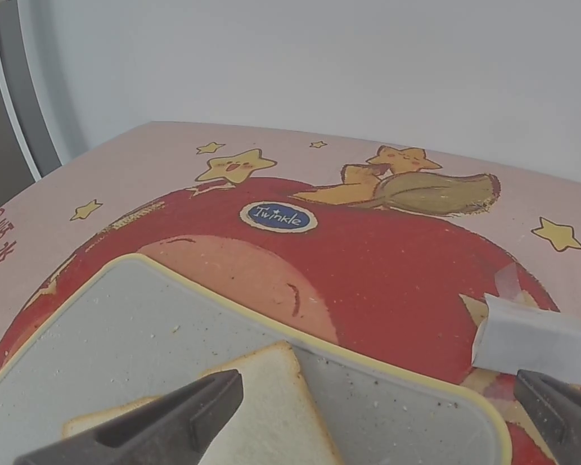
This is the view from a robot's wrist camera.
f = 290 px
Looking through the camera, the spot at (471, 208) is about 19.6 centimetres away.
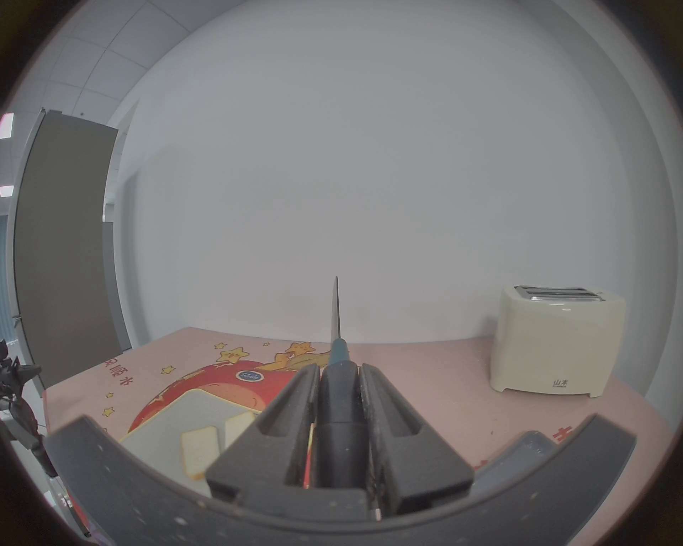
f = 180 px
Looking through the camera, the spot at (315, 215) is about 44.0 centimetres away.
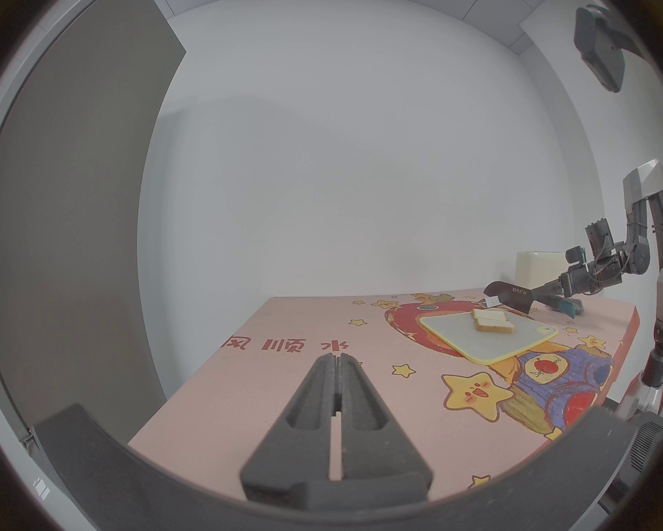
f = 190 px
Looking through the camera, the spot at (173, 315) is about 58.1 centimetres away.
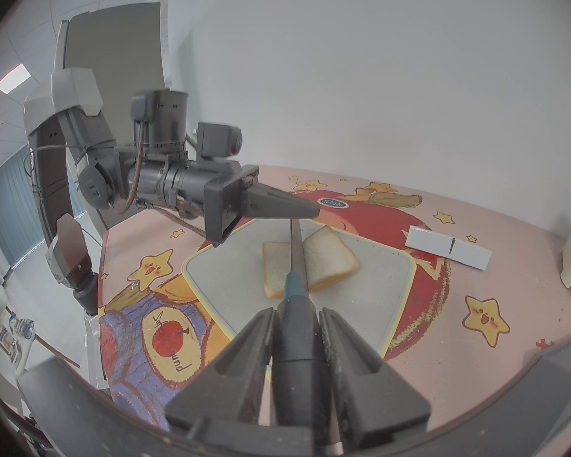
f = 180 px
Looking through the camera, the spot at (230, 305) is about 17.3 centimetres away.
